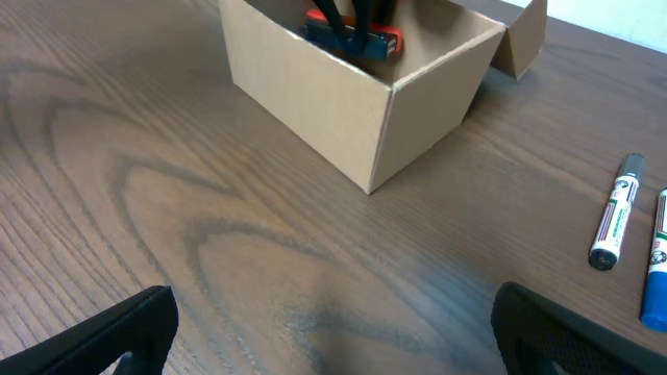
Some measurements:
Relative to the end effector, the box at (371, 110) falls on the right.
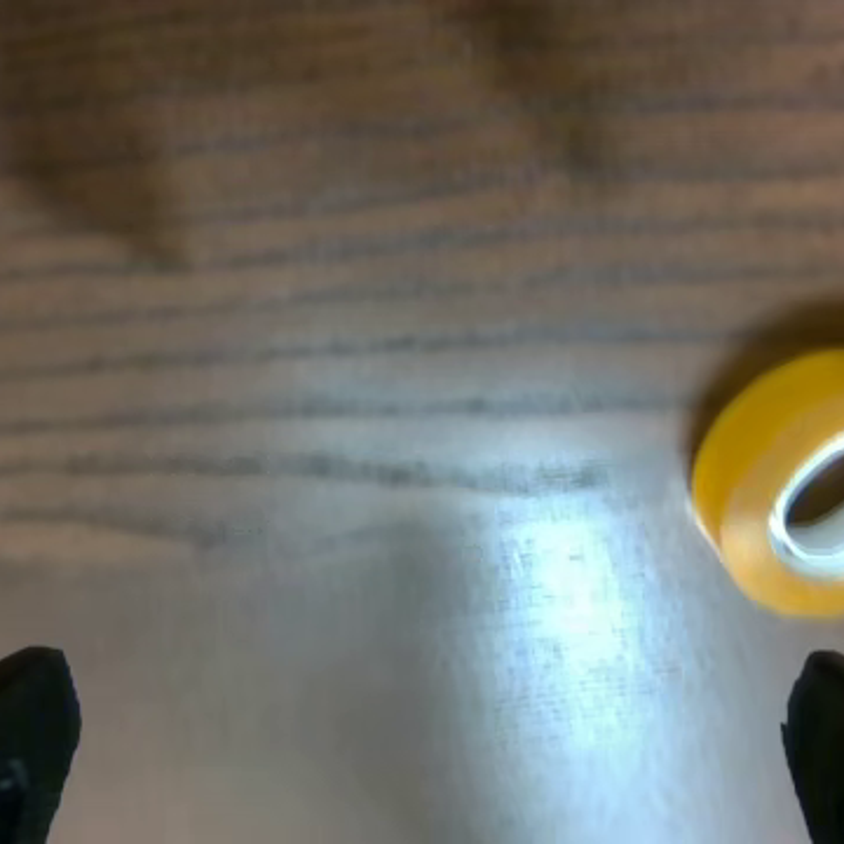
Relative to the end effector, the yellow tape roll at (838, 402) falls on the right.
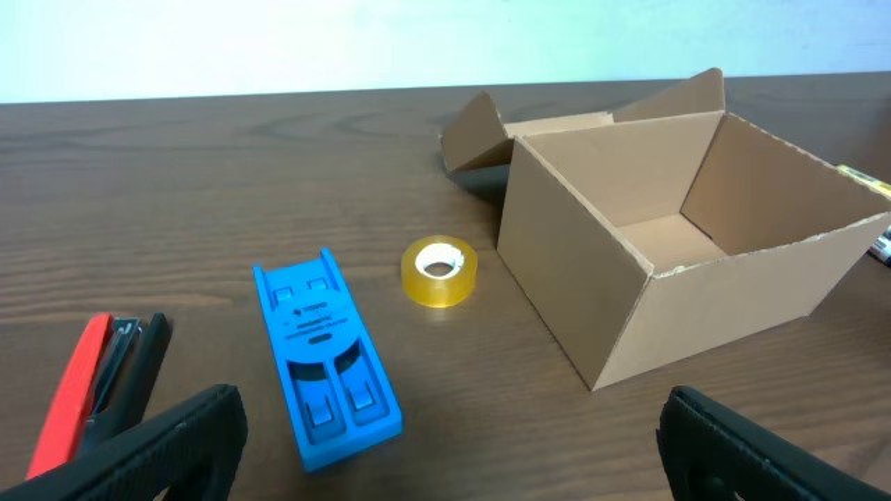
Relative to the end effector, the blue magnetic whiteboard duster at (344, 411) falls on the left.
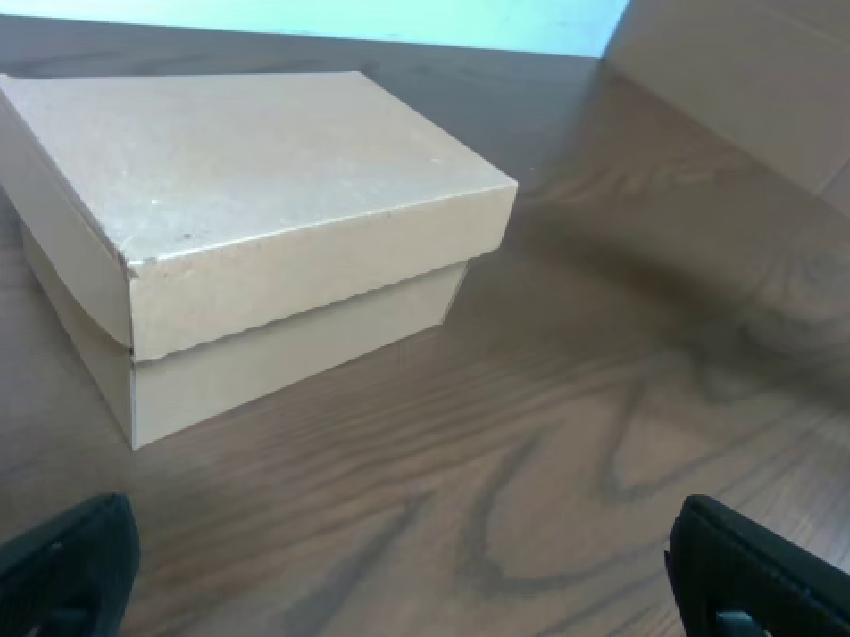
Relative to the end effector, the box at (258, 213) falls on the left.
